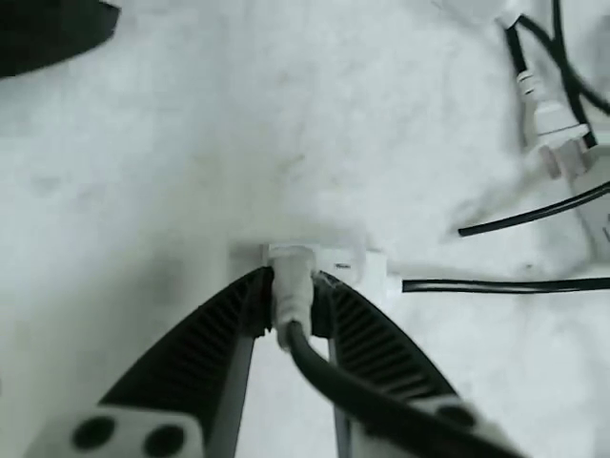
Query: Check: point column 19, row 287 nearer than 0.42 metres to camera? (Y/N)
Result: Y.
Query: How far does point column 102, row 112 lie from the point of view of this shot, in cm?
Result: About 19.5 centimetres.
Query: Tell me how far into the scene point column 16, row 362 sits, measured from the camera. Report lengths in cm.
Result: About 17.2 centimetres.
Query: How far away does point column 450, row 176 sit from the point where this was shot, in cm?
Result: About 20.0 centimetres.
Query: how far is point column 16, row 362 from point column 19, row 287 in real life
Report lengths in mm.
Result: About 29 millimetres.
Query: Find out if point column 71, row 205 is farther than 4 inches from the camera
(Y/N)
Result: Y.
